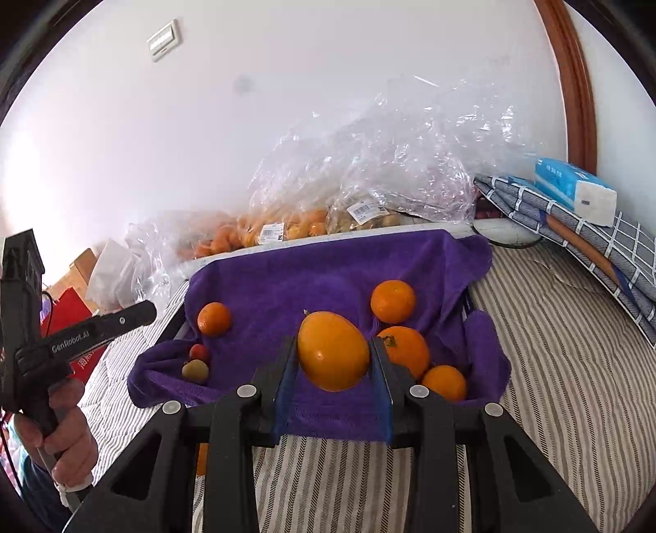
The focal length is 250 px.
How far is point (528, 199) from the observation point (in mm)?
217

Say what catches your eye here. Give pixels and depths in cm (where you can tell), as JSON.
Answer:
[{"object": "striped quilt", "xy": [566, 348]}, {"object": "yellow-orange mango", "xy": [333, 350], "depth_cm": 10.2}, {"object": "persimmon", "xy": [406, 348], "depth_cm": 15.5}, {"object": "tissue pack", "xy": [574, 189]}, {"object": "purple towel", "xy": [320, 266], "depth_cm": 31.1}]

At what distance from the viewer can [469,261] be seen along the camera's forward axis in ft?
0.754

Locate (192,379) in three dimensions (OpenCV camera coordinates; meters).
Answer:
(-0.135, 0.096, 0.202)

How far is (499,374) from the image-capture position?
0.428ft

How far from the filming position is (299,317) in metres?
0.260

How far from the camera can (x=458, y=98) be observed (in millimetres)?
204

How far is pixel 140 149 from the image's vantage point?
41.7 cm

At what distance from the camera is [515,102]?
0.803 feet

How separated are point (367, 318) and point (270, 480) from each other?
16.2 cm

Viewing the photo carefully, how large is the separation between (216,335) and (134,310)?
110 millimetres

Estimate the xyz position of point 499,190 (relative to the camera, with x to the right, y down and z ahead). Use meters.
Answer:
(0.211, -0.112, 0.254)

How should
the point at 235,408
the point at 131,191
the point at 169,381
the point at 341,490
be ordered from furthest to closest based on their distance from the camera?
the point at 131,191, the point at 169,381, the point at 341,490, the point at 235,408

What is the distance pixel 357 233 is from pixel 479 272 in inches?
6.10

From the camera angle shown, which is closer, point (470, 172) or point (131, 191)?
point (470, 172)

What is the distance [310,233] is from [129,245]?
615mm

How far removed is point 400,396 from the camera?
7.5 centimetres

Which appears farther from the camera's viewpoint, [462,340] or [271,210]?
[271,210]
